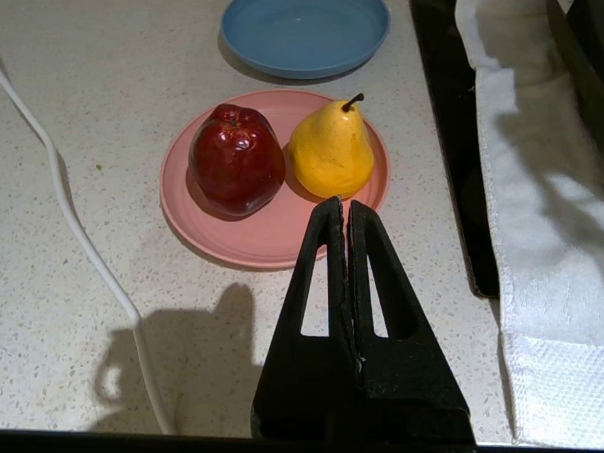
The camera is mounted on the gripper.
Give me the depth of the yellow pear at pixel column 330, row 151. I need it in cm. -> 31.6
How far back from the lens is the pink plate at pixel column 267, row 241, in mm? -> 344
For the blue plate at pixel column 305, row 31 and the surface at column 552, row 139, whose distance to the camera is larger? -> blue plate at pixel column 305, row 31
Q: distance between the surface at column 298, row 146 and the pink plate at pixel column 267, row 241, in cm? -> 8.2
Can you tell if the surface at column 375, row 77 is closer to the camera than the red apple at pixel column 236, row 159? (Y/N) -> N
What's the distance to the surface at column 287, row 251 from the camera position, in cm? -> 33.9
